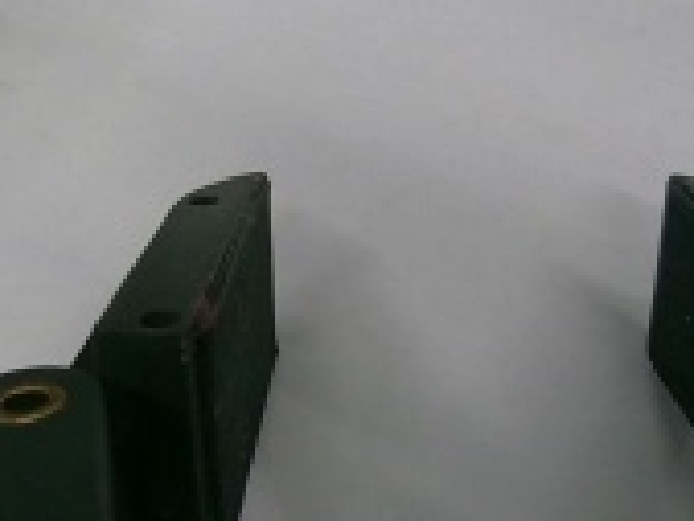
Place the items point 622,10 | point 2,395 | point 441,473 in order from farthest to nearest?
point 622,10
point 441,473
point 2,395

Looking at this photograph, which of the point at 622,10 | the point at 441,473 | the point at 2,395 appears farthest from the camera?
the point at 622,10

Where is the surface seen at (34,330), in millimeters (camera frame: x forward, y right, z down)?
(113, -38, 9)

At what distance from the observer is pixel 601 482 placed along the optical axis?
4.00 inches

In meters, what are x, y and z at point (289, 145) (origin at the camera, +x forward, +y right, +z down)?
(0.124, -0.008, -0.016)

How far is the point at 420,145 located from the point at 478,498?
0.048 meters

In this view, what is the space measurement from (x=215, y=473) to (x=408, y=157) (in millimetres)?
62

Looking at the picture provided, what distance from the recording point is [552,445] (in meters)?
0.104

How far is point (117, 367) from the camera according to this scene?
68 mm

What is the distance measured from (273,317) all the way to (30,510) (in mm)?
54

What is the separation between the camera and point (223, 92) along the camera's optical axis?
0.129m

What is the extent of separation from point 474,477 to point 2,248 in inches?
2.63

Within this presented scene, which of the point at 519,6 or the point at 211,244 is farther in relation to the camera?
the point at 519,6

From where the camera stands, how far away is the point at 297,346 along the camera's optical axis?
11.1 centimetres

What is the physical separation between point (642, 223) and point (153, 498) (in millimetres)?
75

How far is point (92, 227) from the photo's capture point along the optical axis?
11.9 centimetres

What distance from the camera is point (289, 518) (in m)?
0.101

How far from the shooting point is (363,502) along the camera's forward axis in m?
0.102

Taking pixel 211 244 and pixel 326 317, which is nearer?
pixel 211 244

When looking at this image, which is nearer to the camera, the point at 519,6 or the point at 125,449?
the point at 125,449

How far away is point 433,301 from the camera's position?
0.113m

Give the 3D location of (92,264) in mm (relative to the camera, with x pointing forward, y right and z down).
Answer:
(117, -33, 0)

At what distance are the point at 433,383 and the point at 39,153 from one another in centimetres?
6.3
